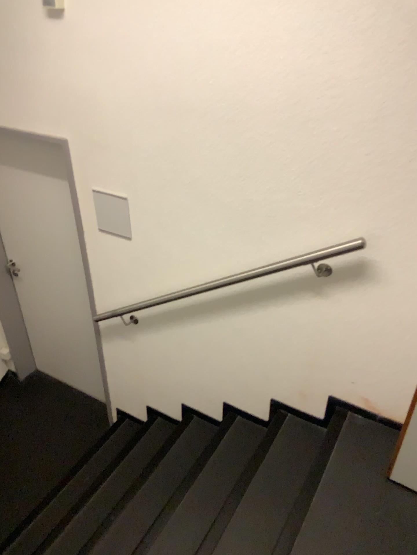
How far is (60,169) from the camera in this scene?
8.10ft

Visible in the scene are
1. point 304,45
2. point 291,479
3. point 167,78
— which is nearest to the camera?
point 304,45

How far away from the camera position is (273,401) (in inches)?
89.5

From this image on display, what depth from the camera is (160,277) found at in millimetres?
2273

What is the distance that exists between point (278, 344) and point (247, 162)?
843 millimetres

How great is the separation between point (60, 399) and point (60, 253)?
1228 millimetres

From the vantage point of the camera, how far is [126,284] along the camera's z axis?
2434 millimetres

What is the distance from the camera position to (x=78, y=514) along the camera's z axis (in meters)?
2.38

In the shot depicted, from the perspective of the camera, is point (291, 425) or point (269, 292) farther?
point (291, 425)

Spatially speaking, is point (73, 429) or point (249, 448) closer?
point (249, 448)

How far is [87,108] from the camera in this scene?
2014 mm

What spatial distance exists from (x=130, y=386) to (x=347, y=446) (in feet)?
4.73

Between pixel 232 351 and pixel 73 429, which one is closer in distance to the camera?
pixel 232 351

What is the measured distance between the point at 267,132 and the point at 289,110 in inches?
4.4

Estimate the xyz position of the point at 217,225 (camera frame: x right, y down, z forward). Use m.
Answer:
(0.04, -0.20, 1.96)

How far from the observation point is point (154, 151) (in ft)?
6.35

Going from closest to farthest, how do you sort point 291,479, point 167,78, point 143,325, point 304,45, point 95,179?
point 304,45 < point 167,78 < point 291,479 < point 95,179 < point 143,325

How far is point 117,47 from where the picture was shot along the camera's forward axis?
70.8 inches

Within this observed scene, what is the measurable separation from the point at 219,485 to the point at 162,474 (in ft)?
1.32

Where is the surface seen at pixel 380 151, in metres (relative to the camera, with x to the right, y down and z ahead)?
(0.55, -0.38, 1.48)

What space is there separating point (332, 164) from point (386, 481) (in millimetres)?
1203

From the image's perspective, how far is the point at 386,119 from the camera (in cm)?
142

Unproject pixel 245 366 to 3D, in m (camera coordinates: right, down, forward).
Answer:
(0.19, 0.47, 2.27)
